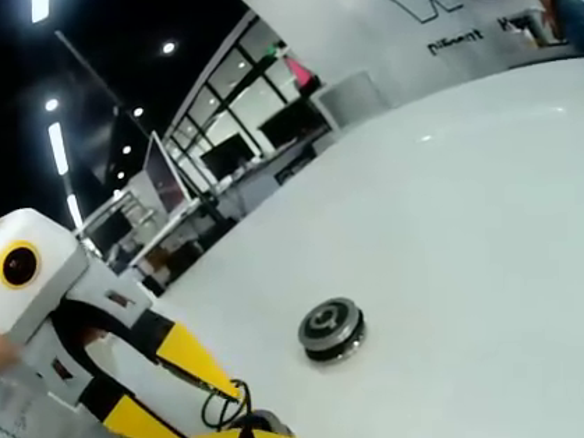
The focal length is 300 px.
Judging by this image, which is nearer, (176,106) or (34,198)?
(34,198)

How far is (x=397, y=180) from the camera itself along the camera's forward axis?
0.380 metres

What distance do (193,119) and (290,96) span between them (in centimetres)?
182.2

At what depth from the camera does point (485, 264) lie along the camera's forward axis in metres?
0.163

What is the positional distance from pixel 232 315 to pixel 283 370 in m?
0.138

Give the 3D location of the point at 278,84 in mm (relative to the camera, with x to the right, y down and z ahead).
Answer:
(-114, -1710, 3451)

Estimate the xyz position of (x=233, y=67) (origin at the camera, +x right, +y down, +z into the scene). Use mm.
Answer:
(-683, -2077, 3557)

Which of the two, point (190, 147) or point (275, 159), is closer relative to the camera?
point (275, 159)

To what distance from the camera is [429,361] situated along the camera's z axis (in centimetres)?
12.7

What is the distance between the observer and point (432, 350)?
0.133 metres

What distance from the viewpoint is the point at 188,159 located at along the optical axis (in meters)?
4.879

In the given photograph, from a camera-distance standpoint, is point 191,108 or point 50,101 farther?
point 191,108

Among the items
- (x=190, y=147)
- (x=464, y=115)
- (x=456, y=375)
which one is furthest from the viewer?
(x=190, y=147)

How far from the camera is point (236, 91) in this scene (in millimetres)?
3778

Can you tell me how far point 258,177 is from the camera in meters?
2.228

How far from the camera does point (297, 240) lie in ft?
1.307

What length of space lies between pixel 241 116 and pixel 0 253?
420.5 centimetres

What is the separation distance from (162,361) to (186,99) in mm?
4490

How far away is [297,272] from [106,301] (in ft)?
0.679

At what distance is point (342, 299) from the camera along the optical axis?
0.605 feet

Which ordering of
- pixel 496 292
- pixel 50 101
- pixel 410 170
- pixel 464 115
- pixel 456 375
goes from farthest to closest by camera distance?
pixel 50 101 → pixel 464 115 → pixel 410 170 → pixel 496 292 → pixel 456 375

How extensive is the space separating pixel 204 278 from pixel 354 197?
297mm

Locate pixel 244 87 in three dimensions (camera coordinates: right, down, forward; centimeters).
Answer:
(-56.1, -181.0, 368.4)
